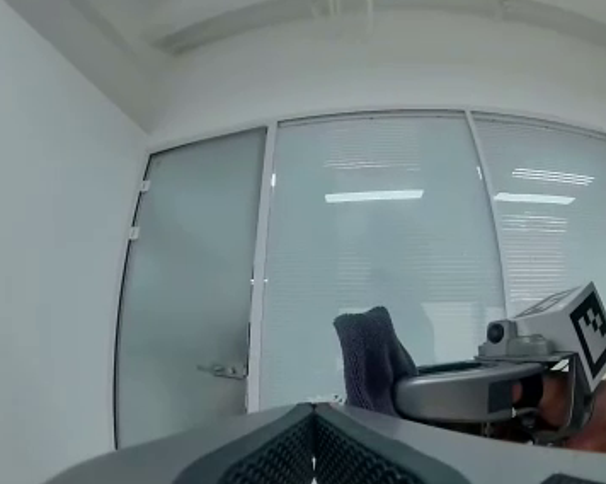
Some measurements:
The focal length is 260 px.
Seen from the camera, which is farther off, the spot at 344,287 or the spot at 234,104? The spot at 234,104.
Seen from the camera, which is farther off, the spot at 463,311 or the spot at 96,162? The spot at 96,162.
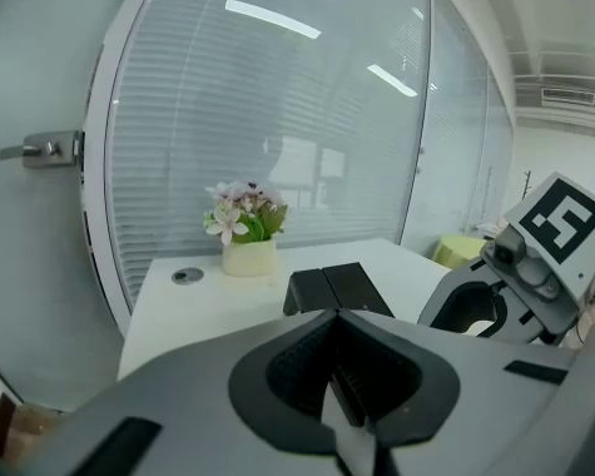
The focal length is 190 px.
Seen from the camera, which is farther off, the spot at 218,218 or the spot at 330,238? The spot at 330,238.
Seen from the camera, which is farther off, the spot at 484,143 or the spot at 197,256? The spot at 484,143.
